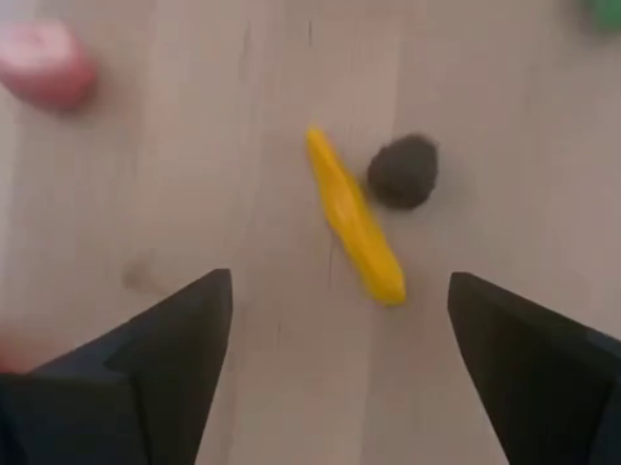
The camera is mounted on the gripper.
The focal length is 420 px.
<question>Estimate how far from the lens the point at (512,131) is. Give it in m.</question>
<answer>Approx. 0.155 m</answer>
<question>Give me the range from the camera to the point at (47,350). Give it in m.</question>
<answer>Approx. 0.152 m</answer>
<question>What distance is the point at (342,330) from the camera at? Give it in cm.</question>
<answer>Approx. 15.3 cm</answer>
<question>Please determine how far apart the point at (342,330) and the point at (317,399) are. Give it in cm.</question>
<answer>Approx. 2.7 cm</answer>
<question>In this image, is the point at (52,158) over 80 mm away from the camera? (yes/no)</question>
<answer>Yes</answer>
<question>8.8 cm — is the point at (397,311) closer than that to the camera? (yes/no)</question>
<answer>No</answer>
